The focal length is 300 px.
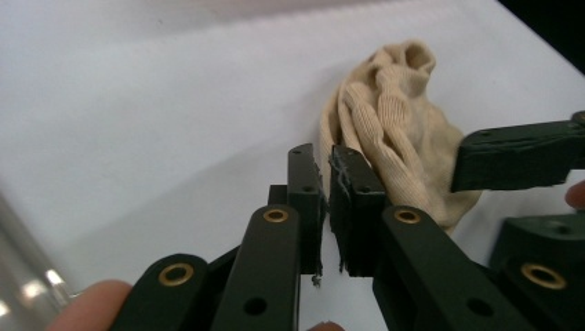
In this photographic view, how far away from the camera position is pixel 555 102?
0.874ft

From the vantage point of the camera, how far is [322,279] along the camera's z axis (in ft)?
0.395

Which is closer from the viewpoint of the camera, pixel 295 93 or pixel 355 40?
pixel 295 93

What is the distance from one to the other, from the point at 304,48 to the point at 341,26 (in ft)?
0.144

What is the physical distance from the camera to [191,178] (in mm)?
121

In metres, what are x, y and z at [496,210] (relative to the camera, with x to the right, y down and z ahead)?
(0.120, 0.026, 0.175)

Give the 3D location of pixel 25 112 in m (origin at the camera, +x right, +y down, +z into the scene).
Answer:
(-0.100, -0.020, 0.111)

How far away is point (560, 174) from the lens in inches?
4.42

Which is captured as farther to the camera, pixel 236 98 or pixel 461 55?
pixel 461 55

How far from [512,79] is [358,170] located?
0.267 m

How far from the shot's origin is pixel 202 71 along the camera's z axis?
5.84 inches

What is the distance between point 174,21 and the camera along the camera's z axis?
0.516 ft

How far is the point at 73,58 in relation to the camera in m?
0.128

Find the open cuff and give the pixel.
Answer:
[413,57]

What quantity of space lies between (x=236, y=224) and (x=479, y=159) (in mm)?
90

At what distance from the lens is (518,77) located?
0.868 ft

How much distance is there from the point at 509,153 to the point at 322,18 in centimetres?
15.3

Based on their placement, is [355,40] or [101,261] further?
[355,40]
